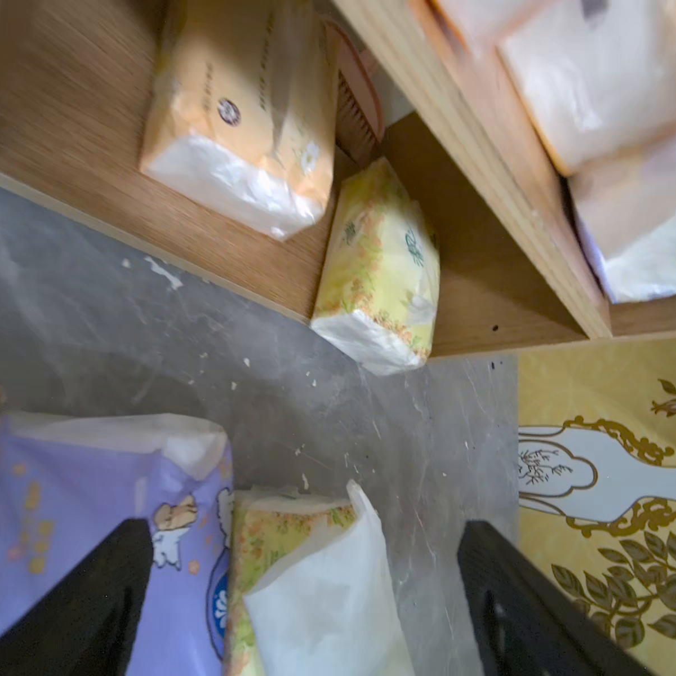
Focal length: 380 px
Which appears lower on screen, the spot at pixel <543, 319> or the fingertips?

the fingertips

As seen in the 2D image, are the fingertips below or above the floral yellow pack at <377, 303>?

below

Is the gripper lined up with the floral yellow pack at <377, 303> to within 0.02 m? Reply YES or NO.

NO

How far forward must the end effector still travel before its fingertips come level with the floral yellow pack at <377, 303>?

157 mm

